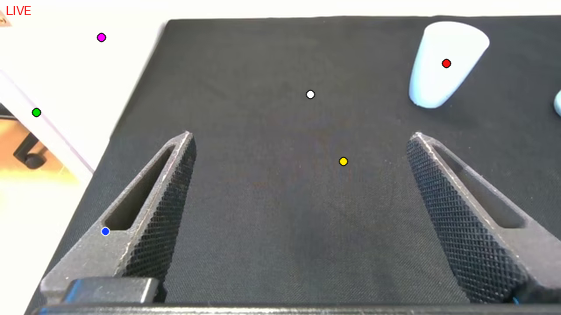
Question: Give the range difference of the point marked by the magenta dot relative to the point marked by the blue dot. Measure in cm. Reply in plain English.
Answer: The point marked by the magenta dot sits 35.3cm further back.

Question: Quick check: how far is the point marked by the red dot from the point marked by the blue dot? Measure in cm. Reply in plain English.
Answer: Straight line: 41.0cm.

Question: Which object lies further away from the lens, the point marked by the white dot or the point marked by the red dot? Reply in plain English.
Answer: The point marked by the white dot, by depth.

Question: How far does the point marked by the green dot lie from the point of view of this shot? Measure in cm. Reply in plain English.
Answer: It's roughly 35.2cm from the lens.

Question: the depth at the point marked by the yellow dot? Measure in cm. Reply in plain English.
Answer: About 36.7cm from the camera.

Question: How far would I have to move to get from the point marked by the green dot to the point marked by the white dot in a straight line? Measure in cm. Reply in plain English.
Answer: Around 37.1cm.

